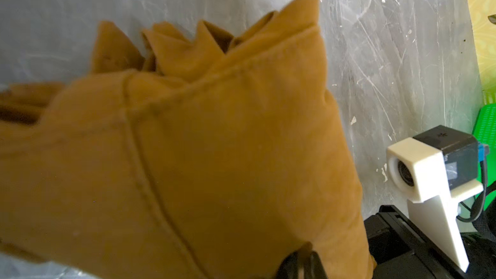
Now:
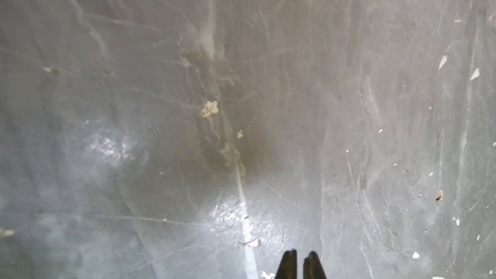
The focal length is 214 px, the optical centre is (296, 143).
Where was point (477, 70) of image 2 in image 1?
[356, 117]
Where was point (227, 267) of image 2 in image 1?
out of view
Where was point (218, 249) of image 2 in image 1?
out of view
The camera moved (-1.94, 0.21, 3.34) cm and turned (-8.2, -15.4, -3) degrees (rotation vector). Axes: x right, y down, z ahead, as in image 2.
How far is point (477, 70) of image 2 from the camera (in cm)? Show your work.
Same point in image 1: (356, 117)
Lens distortion: small
With the camera's turn undone = (356, 117) rotated by (8.2, 15.4, 3) degrees = (430, 85)
Parallax in x = 430 − 477 = -47 px
Pixels from centre = 430 − 296 = 134 px
Depth = (focal length × move right − pixels from centre × move ahead) ÷ parallax = (214 × (-1.94) − 134 × 3.34) ÷ (-47) = (-415.16 − 447.56) ÷ (-47) = -862.72 ÷ (-47) = 18.4 cm
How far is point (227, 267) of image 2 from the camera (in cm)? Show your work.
Same point in image 1: out of view, so can't triangulate
Estimated depth ≈ 13.1 cm
